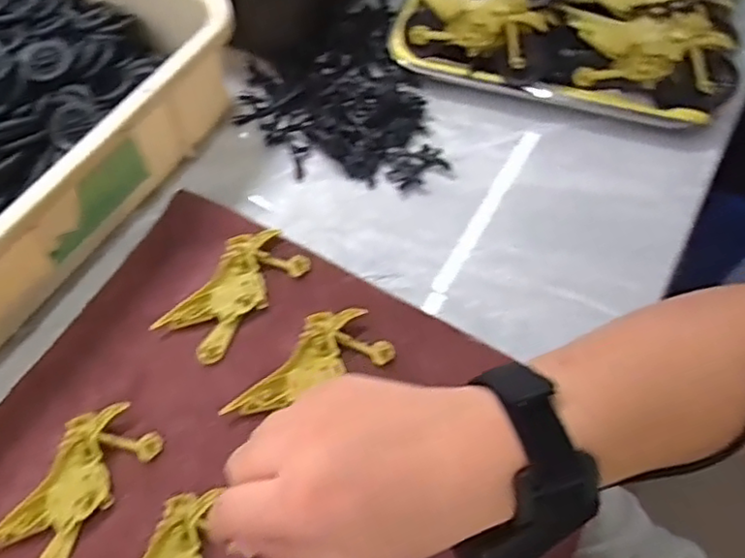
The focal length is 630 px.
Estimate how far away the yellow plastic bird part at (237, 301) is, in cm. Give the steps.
Endpoints: (304, 255), (200, 362)
Real span ≈ 10.3 cm
Span in the image = sqrt((304 - 200)^2 + (362 - 255)^2) = 149 px
Depth = focal length * real span / span in the image = 630 * 10.3 / 149 = 43.6 cm
